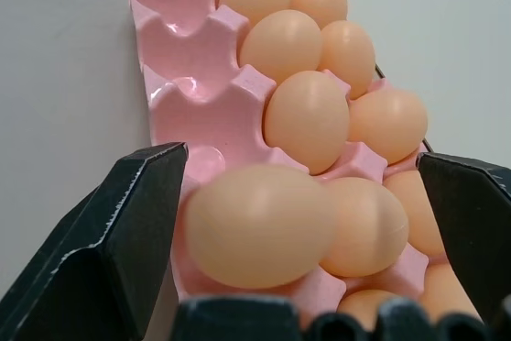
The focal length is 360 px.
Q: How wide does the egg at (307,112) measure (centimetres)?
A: ~3.7 cm
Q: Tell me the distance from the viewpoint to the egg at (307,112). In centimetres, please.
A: ~15.1 cm
